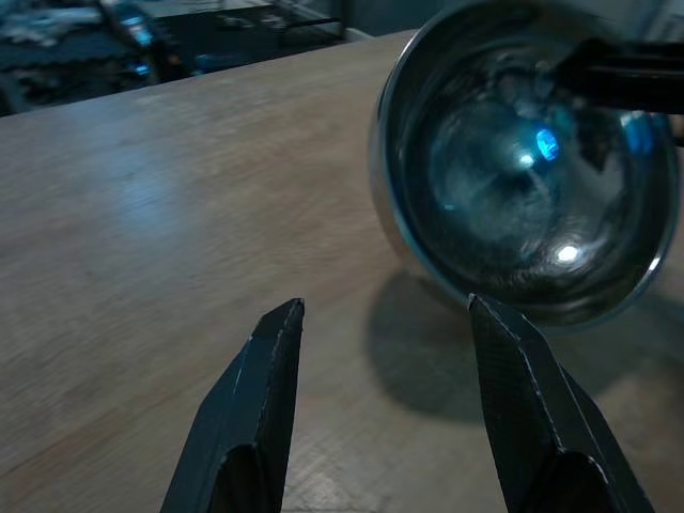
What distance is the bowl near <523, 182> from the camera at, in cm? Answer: 22 centimetres
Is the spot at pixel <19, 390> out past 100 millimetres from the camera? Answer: Yes
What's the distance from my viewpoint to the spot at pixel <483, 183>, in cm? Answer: 22 centimetres
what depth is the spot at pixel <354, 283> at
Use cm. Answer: 27 centimetres
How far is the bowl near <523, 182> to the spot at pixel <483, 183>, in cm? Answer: 2 centimetres
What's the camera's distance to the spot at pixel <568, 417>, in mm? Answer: 68 millimetres
